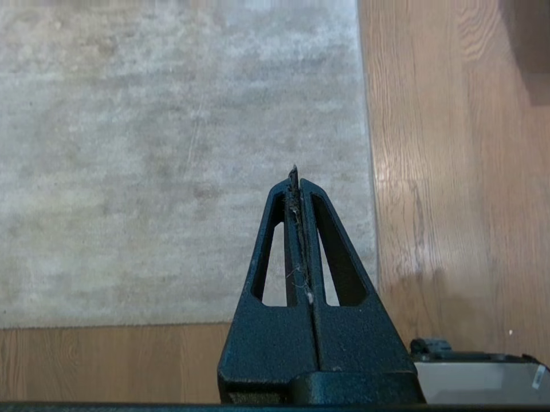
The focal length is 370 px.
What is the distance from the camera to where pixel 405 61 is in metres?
1.022

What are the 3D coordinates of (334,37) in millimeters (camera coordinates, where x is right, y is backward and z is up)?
(163, -1034, 463)

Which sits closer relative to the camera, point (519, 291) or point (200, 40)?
point (519, 291)

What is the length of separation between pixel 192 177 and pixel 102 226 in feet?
0.882

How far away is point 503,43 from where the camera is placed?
3.362 feet

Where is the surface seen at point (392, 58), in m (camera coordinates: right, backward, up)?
(0.319, -1.024, 0.402)

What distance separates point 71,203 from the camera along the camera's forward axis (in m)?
0.979

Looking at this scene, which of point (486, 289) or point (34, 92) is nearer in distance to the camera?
point (486, 289)

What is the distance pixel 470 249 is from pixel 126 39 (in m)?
1.079

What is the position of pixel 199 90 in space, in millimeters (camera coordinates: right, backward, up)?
(-208, -1017, 316)

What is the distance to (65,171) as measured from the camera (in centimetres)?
99.2

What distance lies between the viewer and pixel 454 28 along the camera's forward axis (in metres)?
1.035

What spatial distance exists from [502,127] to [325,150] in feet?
1.514

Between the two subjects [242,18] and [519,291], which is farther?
[242,18]

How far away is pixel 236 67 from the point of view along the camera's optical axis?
3.360ft

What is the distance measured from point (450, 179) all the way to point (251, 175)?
1.668ft

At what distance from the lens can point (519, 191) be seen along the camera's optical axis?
95.1 centimetres

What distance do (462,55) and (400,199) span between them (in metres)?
0.438

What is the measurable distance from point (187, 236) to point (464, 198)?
71.2 centimetres

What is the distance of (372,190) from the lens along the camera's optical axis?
957 millimetres

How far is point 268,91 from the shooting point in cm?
100.8
